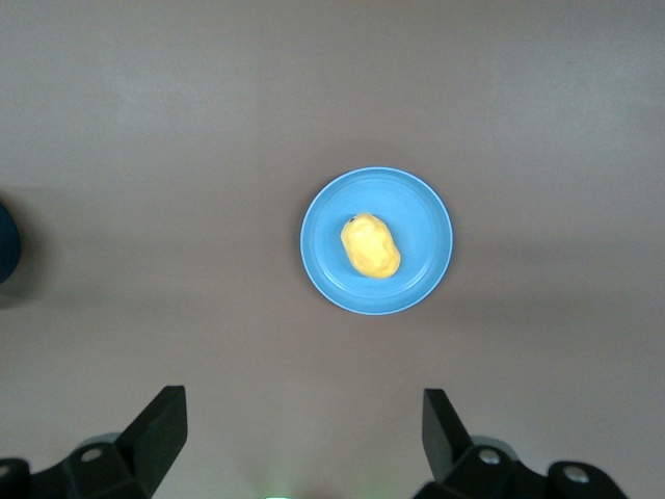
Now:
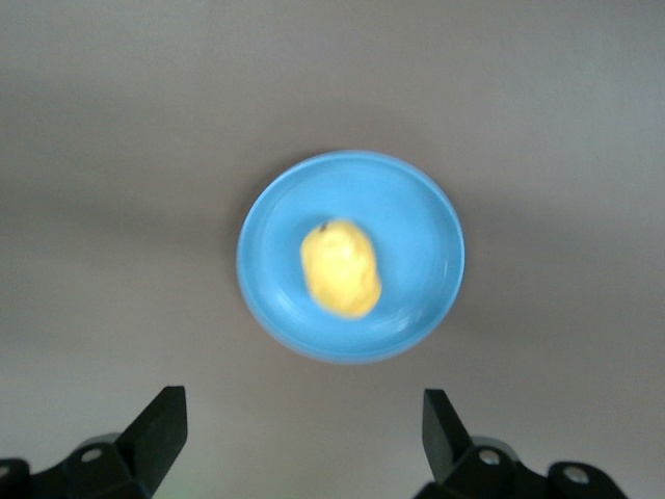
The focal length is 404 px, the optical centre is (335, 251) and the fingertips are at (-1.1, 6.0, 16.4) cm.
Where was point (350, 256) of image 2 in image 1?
[373, 231]
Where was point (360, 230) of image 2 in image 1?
[378, 219]
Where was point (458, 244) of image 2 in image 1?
[446, 219]
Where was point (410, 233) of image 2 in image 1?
[414, 219]
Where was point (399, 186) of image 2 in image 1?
[403, 189]
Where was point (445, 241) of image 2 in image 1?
[438, 221]
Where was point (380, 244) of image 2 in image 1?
[394, 229]
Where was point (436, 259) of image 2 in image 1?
[434, 234]
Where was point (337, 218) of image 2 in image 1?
[361, 213]
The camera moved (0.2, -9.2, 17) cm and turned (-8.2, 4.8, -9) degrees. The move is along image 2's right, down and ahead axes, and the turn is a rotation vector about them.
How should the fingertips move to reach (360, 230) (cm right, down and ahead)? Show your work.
Same point in image 1: (378, 219)
Lens distortion: small
With the camera's turn undone = (378, 219) rotated by (8.2, -4.8, 9) degrees = (354, 165)
Parallax in y = 165 − 230 = -65 px
Pixels from centre = 165 − 251 = -86 px
Depth = (focal length × move down − pixels from centre × move ahead) / parallax = (404 × (-9.2) − (-86) × 17) / (-65) = (-3716.8 − (-1462)) / (-65) = -2254.8 / (-65) = 34.7 cm
Right of the camera = (x − centre x) × depth / focal length = (360 − 335) × 34.7 / 404 = 2.1 cm
Down from the camera = (y − centre y) × depth / focal length = (230 − 251) × 34.7 / 404 = -1.8 cm
Offset = (right, down, depth) − fingertips = (2.1, -1.8, 34.7) − (-1.1, 6.0, 16.4) = (3.2, -7.8, 18.3) cm
Is that point where the fingertips would close? no
